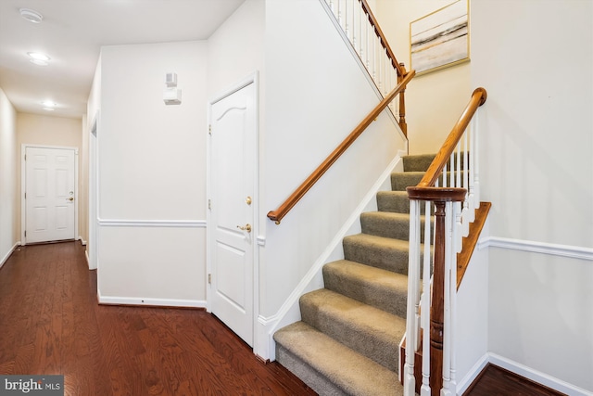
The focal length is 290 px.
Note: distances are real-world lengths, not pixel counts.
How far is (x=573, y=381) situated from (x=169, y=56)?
3.87 meters

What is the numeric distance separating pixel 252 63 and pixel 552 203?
2065 millimetres

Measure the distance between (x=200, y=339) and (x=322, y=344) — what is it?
1010mm

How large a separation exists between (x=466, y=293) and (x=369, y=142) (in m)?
1.54

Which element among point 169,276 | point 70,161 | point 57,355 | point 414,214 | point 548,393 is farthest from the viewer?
point 70,161

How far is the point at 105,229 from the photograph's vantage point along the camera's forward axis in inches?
116

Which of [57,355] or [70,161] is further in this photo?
[70,161]

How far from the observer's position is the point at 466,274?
162cm

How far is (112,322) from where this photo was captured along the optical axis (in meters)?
2.56

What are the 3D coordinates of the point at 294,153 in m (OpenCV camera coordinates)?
(-0.02, -0.32, 2.09)

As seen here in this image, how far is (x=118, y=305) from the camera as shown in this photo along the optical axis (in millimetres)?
2930

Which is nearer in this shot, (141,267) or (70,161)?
(141,267)

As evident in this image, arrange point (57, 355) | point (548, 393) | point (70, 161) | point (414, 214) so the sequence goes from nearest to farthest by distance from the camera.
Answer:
point (414, 214)
point (548, 393)
point (57, 355)
point (70, 161)

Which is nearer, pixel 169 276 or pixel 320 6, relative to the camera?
pixel 320 6

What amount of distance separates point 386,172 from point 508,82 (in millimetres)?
1271

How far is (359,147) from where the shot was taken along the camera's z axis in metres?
2.61

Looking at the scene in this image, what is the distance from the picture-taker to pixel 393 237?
2.37 m

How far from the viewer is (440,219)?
3.94 ft

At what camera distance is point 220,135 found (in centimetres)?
254

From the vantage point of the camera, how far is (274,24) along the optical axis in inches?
77.5

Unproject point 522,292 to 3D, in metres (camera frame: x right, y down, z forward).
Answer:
(1.36, 0.57, 1.77)

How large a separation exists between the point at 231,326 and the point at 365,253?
1.23 metres

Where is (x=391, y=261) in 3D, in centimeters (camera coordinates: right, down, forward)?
(68, 46, 210)
